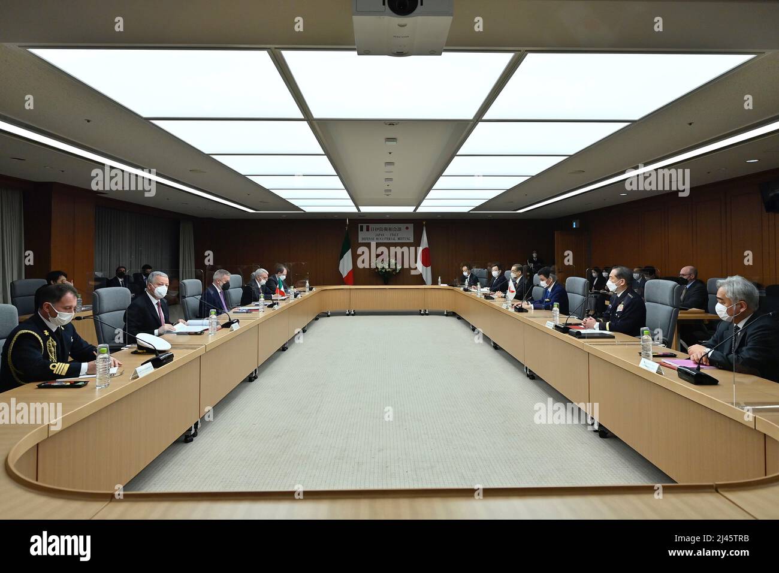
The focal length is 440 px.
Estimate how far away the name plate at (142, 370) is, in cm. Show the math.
Edge pixels: (131, 377), (153, 366)
Physical size ≈ 13.8 cm
Size in the image = √((153 - 131)² + (377 - 366)²) = 25 px
Distance = focal length × physical size / size in the image = 440 × 13.8 / 25 = 242.9 cm
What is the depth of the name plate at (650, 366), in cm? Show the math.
Edge pixels: (639, 362), (662, 372)
Physical size ≈ 14.4 cm
Size in the image = √((662 - 639)² + (372 - 362)²) = 25 px
Distance = focal length × physical size / size in the image = 440 × 14.4 / 25 = 253.4 cm
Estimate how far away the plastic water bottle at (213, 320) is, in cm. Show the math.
Edge pixels: (212, 309), (213, 334)
Physical size ≈ 22.8 cm
Size in the image = √((213 - 212)² + (334 - 309)²) = 25 px
Distance = focal length × physical size / size in the image = 440 × 22.8 / 25 = 401.3 cm
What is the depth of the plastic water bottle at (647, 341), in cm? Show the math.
Edge pixels: (646, 327), (646, 359)
Physical size ≈ 20.6 cm
Size in the image = 359 - 327 = 32 px
Distance = focal length × physical size / size in the image = 440 × 20.6 / 32 = 283.2 cm
